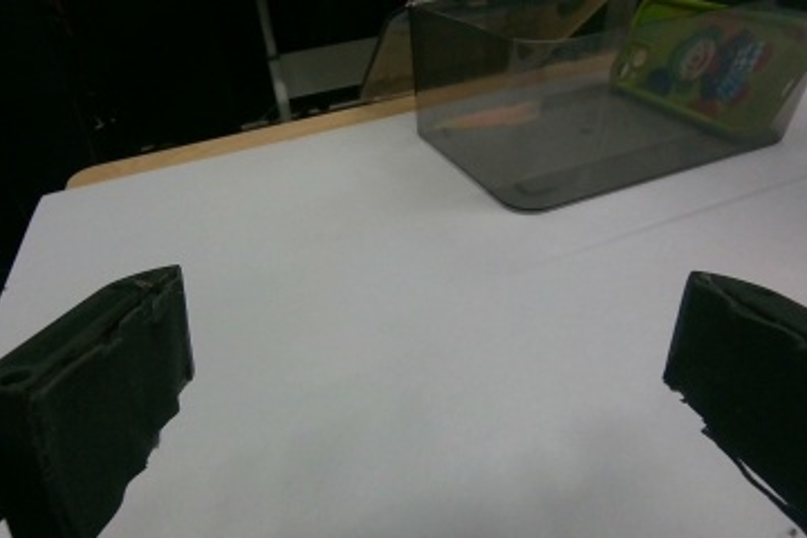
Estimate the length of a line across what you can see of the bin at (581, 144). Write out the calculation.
True span ≈ 25.3 cm
Edge pixels: (418, 105), (796, 105)
Span in pixels = 796 - 418 = 378 px
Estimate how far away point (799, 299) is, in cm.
22.1
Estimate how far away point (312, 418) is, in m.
0.194
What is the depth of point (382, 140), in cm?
40.5
